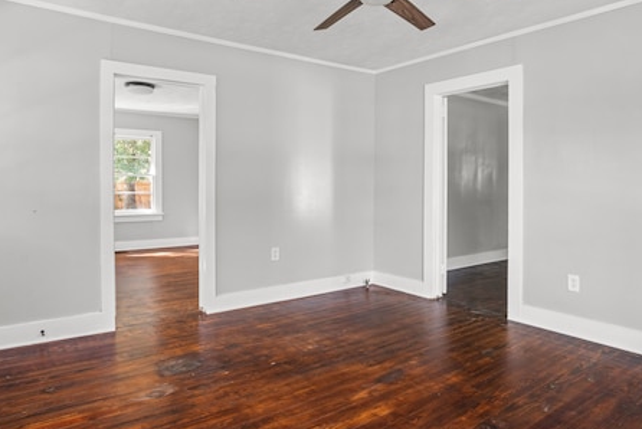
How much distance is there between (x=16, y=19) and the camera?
289cm

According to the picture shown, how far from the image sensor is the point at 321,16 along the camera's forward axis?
332 cm

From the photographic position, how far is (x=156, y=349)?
121 inches

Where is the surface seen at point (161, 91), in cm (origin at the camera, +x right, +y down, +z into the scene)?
(-222, -172, 582)

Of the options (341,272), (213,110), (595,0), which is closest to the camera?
(595,0)

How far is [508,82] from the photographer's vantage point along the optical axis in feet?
12.7

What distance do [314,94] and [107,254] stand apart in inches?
102

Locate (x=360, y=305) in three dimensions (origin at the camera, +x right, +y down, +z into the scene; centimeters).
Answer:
(37, 88, 430)

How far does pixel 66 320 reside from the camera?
10.5 feet

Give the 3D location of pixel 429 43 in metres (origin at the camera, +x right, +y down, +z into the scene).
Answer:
(1.00, -1.59, 4.05)

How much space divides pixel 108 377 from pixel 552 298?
132 inches

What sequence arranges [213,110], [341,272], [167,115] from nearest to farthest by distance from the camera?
1. [213,110]
2. [341,272]
3. [167,115]

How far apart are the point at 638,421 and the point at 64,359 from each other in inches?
132

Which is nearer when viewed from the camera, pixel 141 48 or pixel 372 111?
pixel 141 48

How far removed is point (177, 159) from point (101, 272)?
16.4 feet

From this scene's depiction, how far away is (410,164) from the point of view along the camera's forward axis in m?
4.75

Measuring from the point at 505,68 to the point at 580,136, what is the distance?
34.0 inches

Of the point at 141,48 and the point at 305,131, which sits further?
the point at 305,131

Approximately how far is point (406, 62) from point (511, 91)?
48.9 inches

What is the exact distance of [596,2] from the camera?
3.18 meters

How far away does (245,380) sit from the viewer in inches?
104

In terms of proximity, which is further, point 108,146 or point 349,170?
point 349,170

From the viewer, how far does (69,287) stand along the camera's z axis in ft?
10.6
